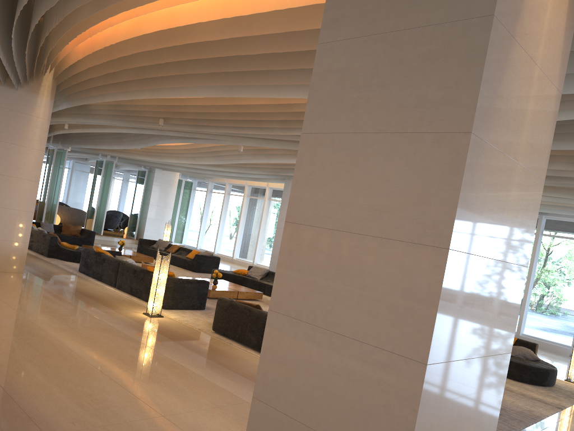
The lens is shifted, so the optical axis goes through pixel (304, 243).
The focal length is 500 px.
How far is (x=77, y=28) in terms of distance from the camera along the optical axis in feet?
22.6

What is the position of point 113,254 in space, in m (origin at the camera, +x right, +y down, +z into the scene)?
(-4.55, 0.24, 11.85)

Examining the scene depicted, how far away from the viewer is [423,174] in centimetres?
278

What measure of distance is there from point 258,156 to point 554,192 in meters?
7.17

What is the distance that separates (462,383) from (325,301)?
0.96 m

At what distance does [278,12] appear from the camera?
5220 mm

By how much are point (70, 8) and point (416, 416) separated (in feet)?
18.2

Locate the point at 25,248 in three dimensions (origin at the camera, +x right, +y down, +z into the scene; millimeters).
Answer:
(-5616, 94, 10017)

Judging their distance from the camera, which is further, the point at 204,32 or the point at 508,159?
the point at 204,32

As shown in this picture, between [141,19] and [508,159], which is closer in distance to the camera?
[508,159]

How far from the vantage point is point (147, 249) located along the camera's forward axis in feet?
57.8

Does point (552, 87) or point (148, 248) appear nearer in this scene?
point (552, 87)

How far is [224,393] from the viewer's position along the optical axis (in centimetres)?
529

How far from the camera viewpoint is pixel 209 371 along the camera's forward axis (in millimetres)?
5925

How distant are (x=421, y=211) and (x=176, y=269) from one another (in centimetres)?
1354

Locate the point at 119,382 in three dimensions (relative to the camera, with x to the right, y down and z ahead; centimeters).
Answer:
(-187, 140, 503)

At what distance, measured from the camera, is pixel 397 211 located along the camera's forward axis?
2.87m

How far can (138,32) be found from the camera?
636 centimetres

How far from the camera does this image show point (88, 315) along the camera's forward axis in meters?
7.56

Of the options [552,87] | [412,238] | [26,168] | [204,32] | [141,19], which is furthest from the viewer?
[26,168]

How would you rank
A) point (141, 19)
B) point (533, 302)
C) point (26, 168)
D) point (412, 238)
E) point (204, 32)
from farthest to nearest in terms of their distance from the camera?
1. point (533, 302)
2. point (26, 168)
3. point (141, 19)
4. point (204, 32)
5. point (412, 238)

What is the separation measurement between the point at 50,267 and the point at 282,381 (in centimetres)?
986

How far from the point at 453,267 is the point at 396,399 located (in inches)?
31.1
